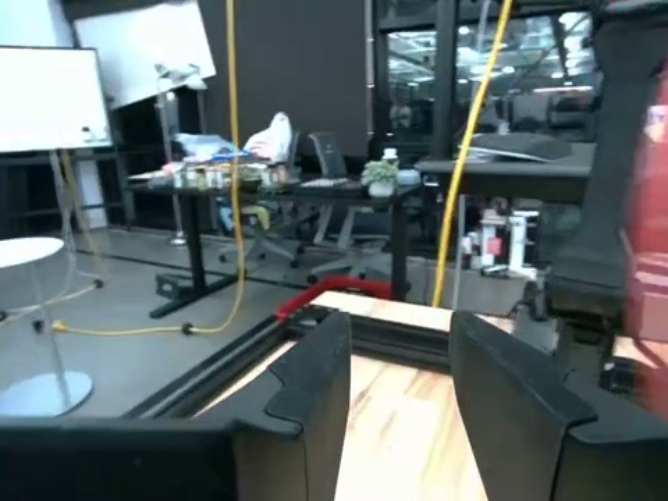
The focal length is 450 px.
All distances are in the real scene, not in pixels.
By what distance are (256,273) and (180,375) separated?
1.41m

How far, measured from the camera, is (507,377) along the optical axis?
69mm

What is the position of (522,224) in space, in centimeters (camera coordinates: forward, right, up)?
(315.4, 134.1, 18.3)

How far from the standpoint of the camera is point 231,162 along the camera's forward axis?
7.537 ft

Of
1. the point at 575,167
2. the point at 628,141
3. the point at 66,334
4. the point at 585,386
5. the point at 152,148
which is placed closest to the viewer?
the point at 585,386

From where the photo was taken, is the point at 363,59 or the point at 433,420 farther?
the point at 363,59

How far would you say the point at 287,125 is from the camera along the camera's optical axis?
135.60 inches

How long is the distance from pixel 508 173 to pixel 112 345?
88.47 inches

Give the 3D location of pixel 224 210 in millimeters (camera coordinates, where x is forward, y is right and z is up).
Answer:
(3639, -871, 317)

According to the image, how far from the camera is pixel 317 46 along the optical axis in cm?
332.3

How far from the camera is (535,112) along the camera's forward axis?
10.660 feet

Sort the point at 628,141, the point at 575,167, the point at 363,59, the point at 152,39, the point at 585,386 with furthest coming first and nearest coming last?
the point at 152,39 > the point at 363,59 > the point at 575,167 > the point at 628,141 > the point at 585,386

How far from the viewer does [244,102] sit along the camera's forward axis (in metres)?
3.70

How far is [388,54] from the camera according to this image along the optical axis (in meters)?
3.28

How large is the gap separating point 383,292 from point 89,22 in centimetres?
387.4

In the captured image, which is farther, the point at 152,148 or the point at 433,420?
the point at 152,148

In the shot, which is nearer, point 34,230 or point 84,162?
point 34,230

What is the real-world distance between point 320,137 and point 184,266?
1593mm

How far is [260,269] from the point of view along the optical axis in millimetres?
3521

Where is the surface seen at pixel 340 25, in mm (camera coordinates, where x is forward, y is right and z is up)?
(3221, 47, 1606)

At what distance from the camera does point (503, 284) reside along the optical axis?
3.05 metres

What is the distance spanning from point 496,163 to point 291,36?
2962mm

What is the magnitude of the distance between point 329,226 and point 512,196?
2.19 metres
